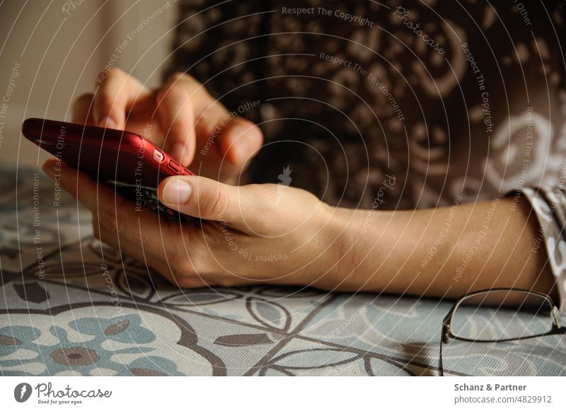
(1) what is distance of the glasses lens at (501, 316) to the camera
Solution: Approx. 39.1 centimeters.
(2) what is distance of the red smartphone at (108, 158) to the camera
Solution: Approx. 35.4 centimeters.
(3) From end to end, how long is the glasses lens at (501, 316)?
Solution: Approx. 5.7 centimeters.
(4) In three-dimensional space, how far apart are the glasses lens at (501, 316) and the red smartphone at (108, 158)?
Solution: Approx. 23.8 centimeters.
